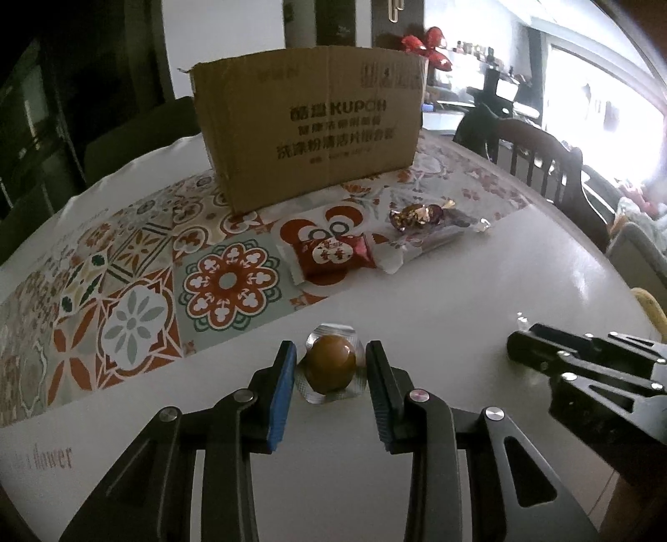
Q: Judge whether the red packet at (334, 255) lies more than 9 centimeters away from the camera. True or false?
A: true
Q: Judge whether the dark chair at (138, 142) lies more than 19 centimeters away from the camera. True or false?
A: true
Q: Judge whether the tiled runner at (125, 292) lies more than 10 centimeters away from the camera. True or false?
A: true
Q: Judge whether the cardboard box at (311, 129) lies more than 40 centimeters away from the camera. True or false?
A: false
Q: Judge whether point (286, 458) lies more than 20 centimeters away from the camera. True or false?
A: false
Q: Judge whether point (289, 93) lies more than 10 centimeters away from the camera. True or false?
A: true
